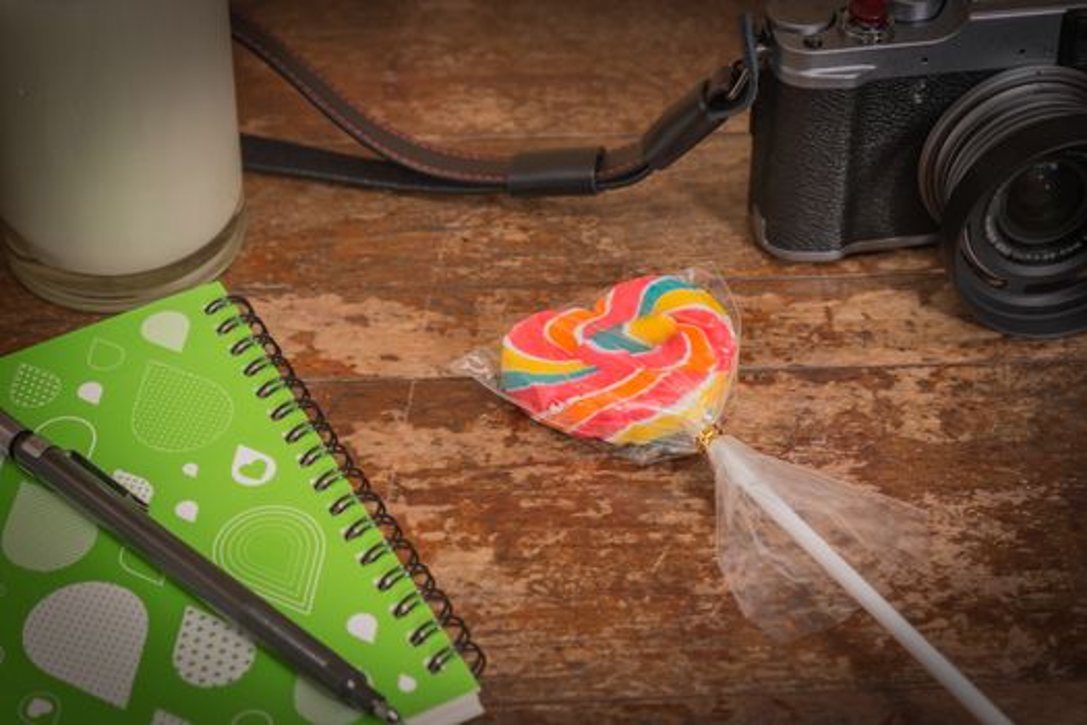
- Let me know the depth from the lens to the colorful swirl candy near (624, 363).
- about 60.3 cm
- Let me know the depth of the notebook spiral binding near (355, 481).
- about 59.1 cm
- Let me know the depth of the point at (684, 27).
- about 73.8 cm
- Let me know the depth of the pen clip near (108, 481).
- about 57.7 cm
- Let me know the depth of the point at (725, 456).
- about 58.7 cm
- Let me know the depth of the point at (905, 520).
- about 58.0 cm
